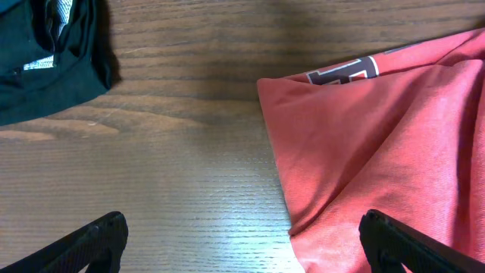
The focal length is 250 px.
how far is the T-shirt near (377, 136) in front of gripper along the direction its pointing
It's 9.6 centimeters.
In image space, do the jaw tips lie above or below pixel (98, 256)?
In the image, the jaw tips are above pixel (98, 256).
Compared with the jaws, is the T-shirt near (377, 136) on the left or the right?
From what I can see, right.
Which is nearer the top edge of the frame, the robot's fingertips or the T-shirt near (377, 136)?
The T-shirt near (377, 136) is nearer the top of the frame than the robot's fingertips.
